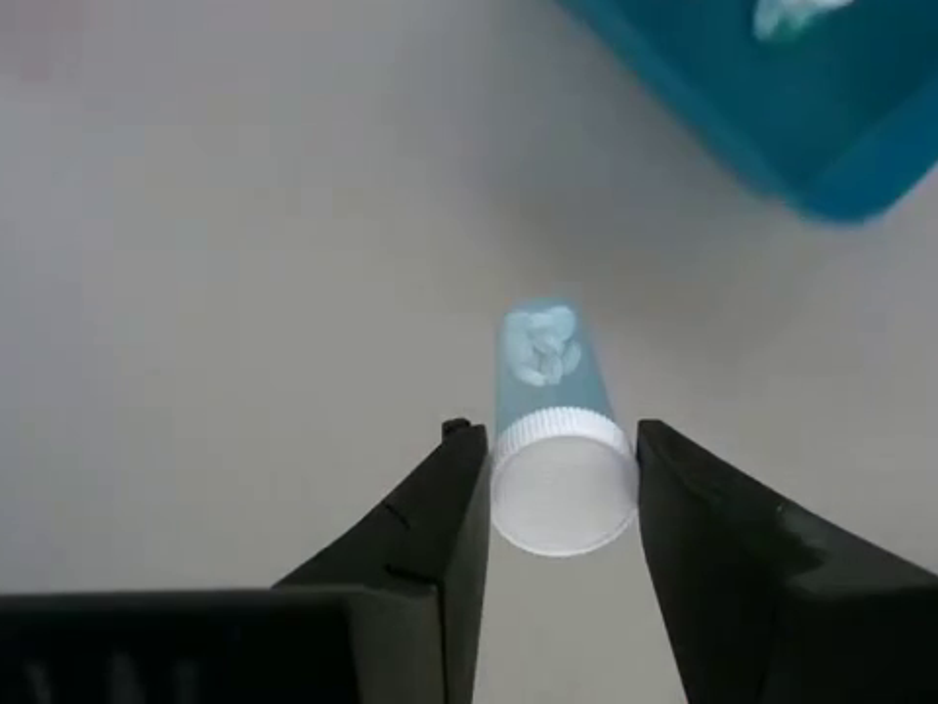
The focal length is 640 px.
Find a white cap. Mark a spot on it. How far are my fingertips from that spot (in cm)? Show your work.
Where the fingertips would meet: pixel (579, 454), depth ≈ 10.9 cm
White cap: pixel (565, 466), depth ≈ 9.5 cm
Ahead = object depth - fingertip depth = 9.5 - 10.9 = -1.4 cm
Right of the fingertips ≈ -0.3 cm
Down from the fingertips ≈ -0.1 cm
Total distance = √(ahead² + right² + down²) = √((-1.4)² + (-0.3)² + (-0.1)²) = 1.4 cm
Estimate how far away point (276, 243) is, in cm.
28.2
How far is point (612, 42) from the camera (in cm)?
23.3
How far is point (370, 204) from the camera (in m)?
0.271
